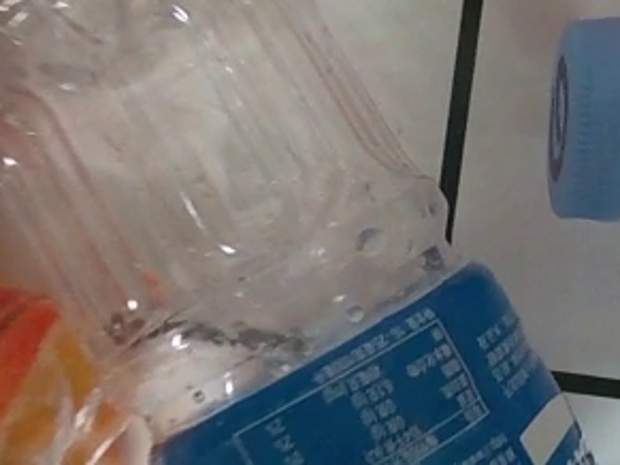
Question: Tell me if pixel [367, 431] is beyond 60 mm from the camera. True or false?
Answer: True.

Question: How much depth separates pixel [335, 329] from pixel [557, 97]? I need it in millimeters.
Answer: 22 mm.

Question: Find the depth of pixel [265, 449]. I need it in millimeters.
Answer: 112 mm.

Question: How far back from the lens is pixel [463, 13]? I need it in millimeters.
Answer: 172 mm.

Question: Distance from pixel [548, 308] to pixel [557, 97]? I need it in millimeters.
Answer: 47 mm.

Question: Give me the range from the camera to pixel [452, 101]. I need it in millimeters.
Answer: 172 mm.

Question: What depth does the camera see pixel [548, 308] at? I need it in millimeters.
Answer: 168 mm.

